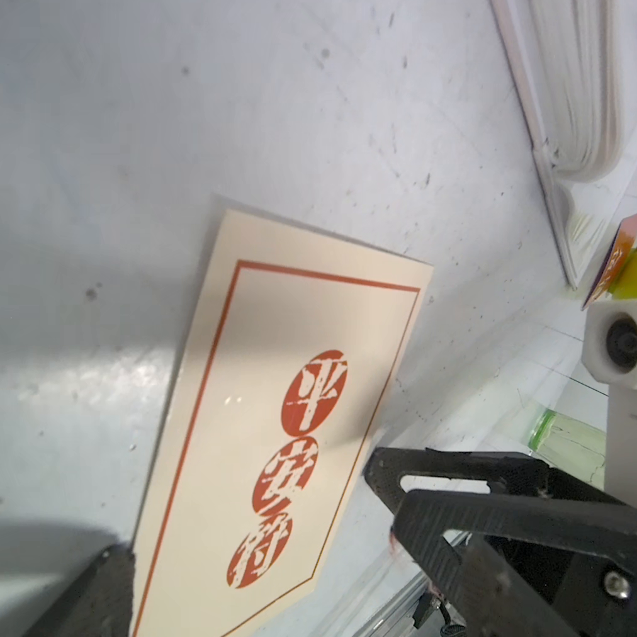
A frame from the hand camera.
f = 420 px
Gripper pointing at the card seen at 309,302 with under 20 millimeters of offset from its axis? (Y/N) Answer: N
Report the distance the card seen at 309,302 lies ahead of the fingertips along the gripper's heading. Answer in millimetres. Answer: 38 millimeters
